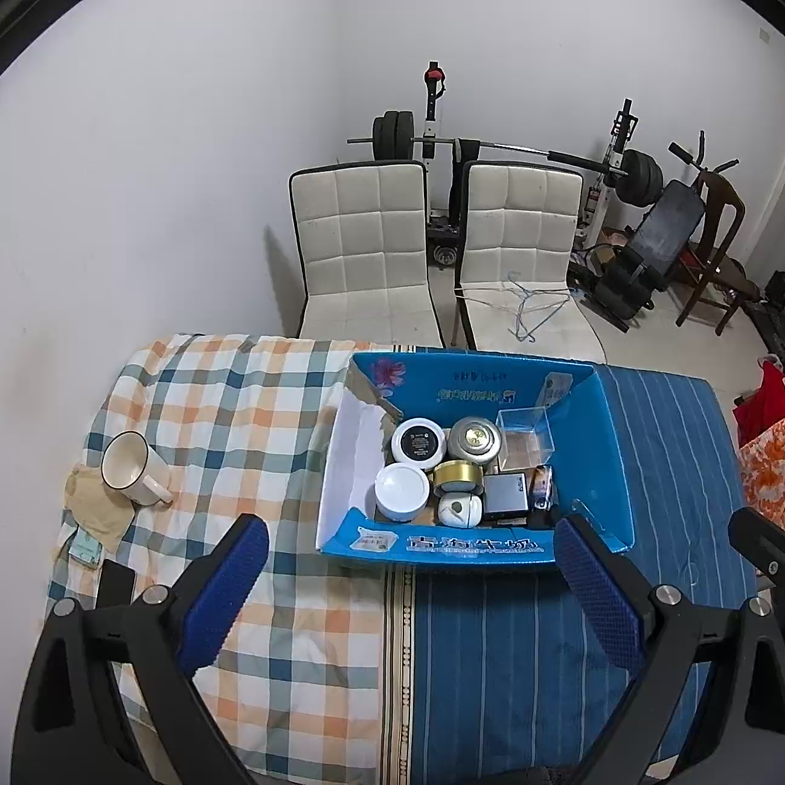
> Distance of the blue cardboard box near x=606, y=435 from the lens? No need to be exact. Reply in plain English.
I'd say 0.42 meters.
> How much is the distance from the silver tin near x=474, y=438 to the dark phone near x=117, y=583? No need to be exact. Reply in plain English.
~0.58 meters
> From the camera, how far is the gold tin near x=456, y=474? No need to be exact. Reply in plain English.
Maybe 0.45 meters.
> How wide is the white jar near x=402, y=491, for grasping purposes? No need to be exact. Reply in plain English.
About 0.07 meters, judging by the image.
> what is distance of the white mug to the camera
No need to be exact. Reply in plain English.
Estimated at 0.43 meters.
